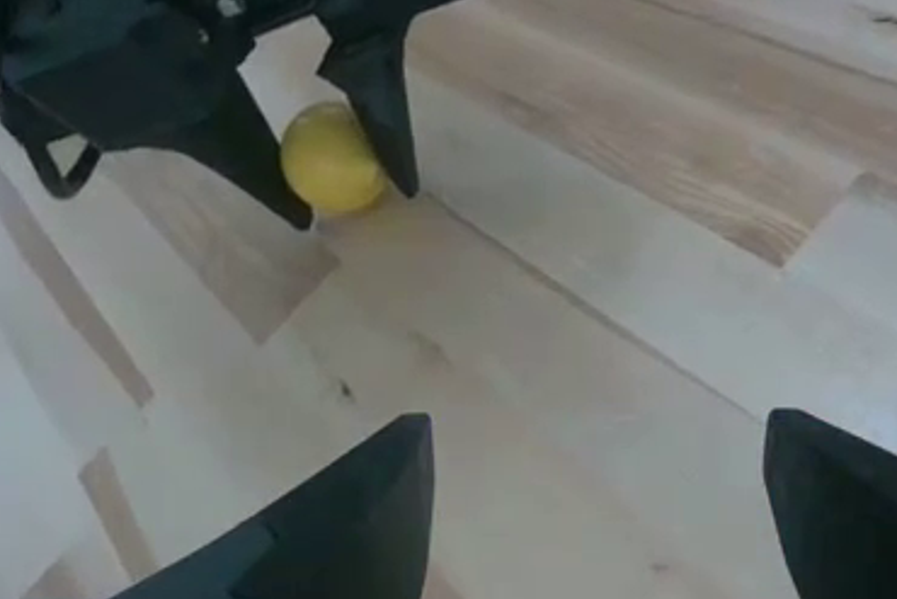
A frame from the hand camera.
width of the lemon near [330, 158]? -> The lemon near [330, 158]: about 3.6cm.
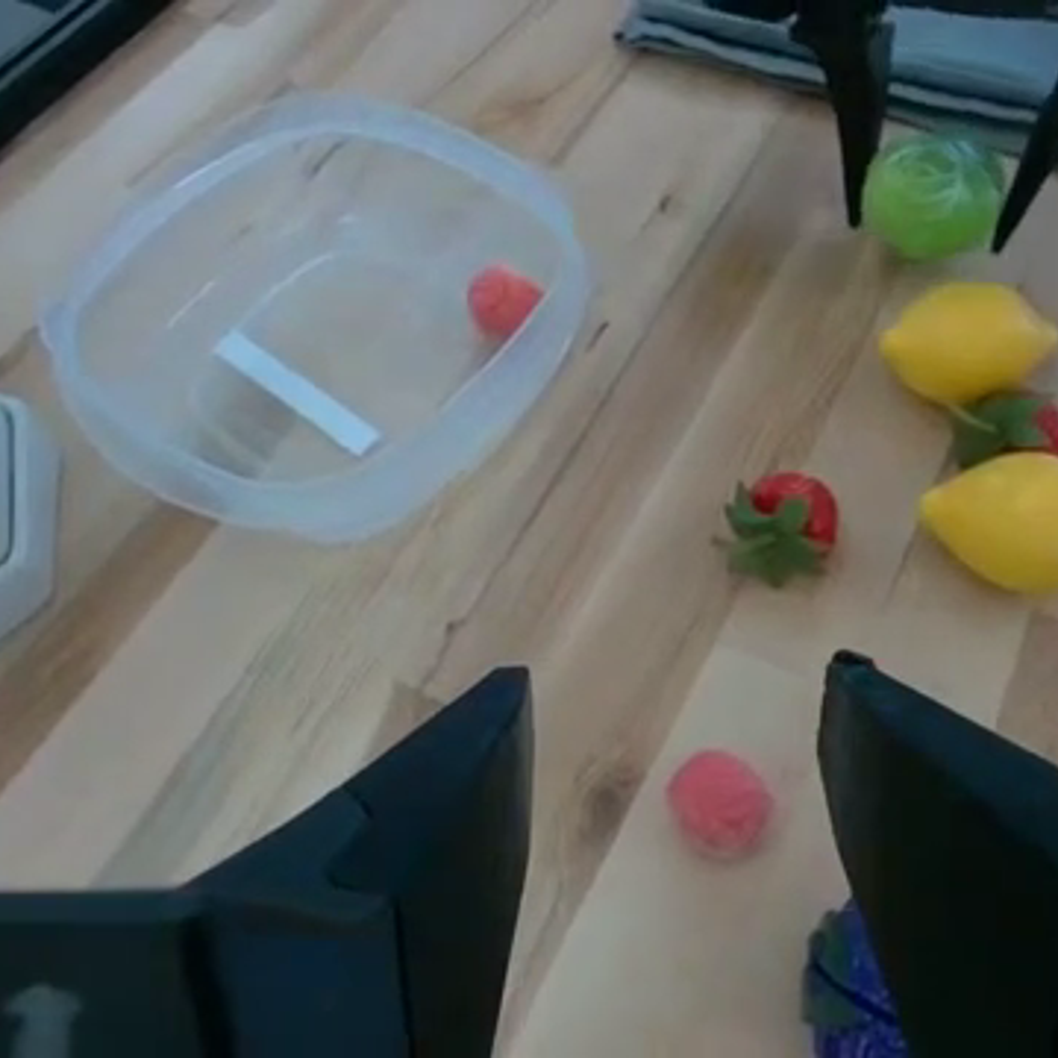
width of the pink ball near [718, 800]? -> The pink ball near [718, 800]: about 3.1cm.
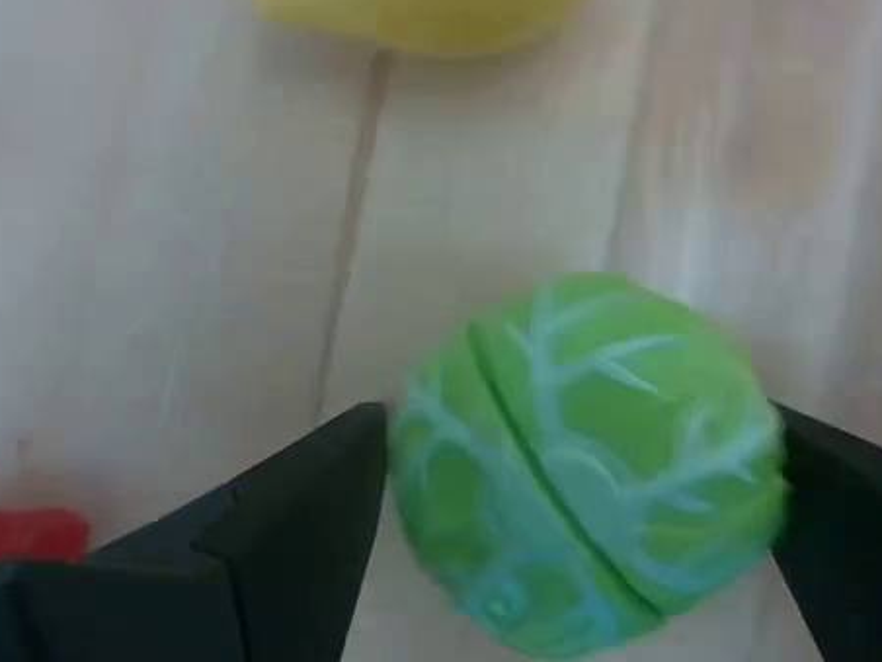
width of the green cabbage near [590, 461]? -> The green cabbage near [590, 461]: about 4.9cm.
